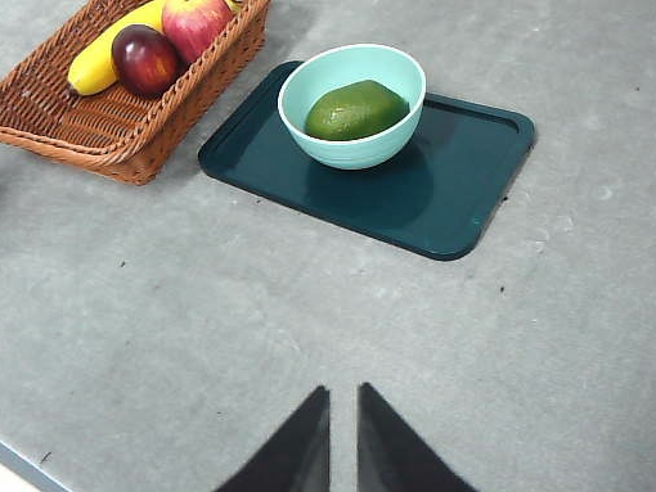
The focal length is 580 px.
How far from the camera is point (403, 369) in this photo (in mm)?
382

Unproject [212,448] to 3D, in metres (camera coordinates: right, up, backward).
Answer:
(-0.074, -0.131, -0.371)

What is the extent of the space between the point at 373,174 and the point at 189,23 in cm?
23.4

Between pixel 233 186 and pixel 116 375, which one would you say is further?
pixel 233 186

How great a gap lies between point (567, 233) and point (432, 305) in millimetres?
117

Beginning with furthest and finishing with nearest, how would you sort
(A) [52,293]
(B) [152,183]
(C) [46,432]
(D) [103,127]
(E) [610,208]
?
(D) [103,127] > (B) [152,183] > (A) [52,293] > (E) [610,208] > (C) [46,432]

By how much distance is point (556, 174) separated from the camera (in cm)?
46.3

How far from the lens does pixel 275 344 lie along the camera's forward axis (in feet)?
1.341

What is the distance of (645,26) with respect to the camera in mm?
555

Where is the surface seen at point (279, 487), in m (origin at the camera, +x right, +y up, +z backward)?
(-0.007, -0.034, -0.080)

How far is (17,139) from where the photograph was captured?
1.648 ft

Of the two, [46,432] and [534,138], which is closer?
[46,432]

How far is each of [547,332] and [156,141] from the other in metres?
0.355

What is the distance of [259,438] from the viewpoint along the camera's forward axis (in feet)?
1.213

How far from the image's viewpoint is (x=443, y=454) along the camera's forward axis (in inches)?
13.58

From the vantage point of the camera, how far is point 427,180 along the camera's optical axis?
0.477 m

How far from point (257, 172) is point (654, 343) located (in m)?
0.333
